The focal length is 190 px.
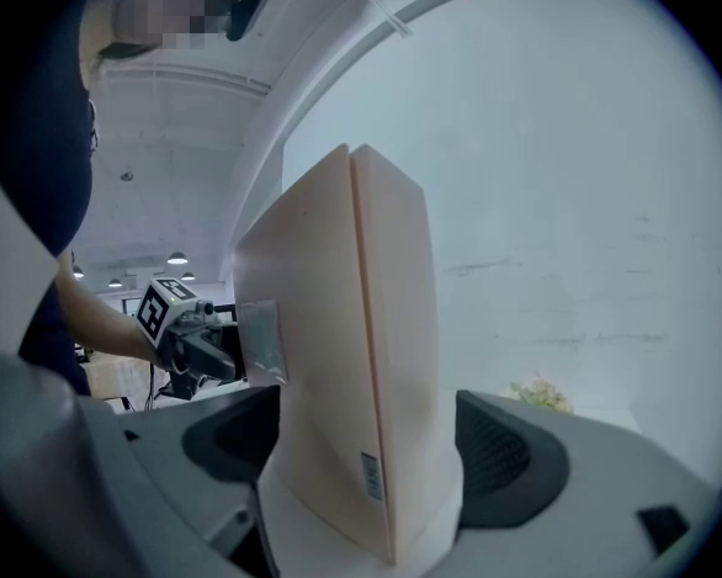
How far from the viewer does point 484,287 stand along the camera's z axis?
1.121 ft

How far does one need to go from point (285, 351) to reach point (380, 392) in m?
0.054

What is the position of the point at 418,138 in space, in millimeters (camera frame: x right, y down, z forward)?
(155, -415, 421)

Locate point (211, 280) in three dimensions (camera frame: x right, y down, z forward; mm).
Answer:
(-5231, -355, 5482)

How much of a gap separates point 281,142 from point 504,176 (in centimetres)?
143.0

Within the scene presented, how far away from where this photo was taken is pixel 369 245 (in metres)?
0.068

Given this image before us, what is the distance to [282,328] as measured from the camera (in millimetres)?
90

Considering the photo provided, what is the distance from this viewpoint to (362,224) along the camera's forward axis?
0.224ft

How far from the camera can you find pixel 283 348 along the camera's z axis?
0.091 m

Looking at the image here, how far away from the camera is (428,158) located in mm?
410

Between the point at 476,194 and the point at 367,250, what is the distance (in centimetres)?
41.4

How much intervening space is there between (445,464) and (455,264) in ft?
1.700

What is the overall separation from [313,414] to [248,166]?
252.4cm

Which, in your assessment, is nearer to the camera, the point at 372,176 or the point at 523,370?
the point at 372,176

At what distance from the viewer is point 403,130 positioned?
45.0cm

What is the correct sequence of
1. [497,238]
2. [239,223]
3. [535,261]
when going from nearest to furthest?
1. [535,261]
2. [497,238]
3. [239,223]

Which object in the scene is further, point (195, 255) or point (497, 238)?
point (195, 255)

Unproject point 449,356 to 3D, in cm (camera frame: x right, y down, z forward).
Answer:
(21.0, 16.0, 39.9)

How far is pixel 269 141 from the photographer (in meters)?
1.193

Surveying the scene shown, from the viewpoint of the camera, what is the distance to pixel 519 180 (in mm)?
272

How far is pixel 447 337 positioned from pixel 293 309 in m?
0.411

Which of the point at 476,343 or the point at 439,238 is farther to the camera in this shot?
the point at 439,238

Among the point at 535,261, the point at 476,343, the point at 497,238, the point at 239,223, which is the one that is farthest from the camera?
the point at 239,223
